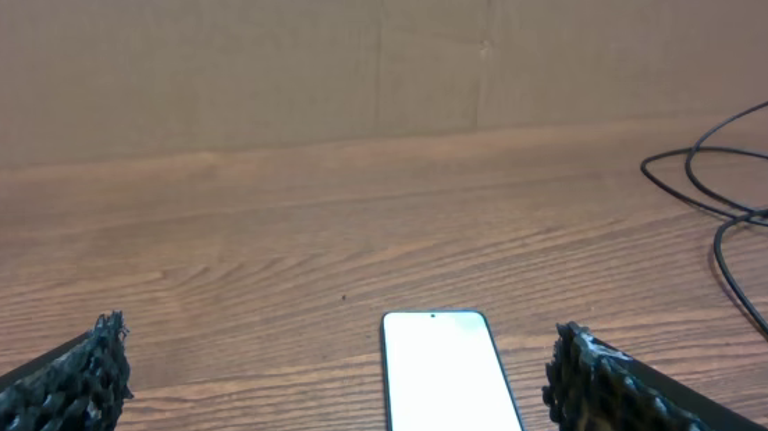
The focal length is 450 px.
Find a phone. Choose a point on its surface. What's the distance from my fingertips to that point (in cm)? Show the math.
Where the fingertips would meet: at (340, 351), depth: about 9.5 cm
Phone: at (450, 398), depth: about 27.2 cm
Forward = object depth - fingertip depth = 27.2 - 9.5 = 17.7 cm
Right of the fingertips: about 6.5 cm
Down from the fingertips: about 9.2 cm
Straight-line distance = sqrt(forward^2 + right^2 + down^2) = sqrt(17.7^2 + 6.5^2 + 9.2^2) = 21.0 cm
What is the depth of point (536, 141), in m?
0.624
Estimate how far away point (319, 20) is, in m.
0.562
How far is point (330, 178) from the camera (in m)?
0.535
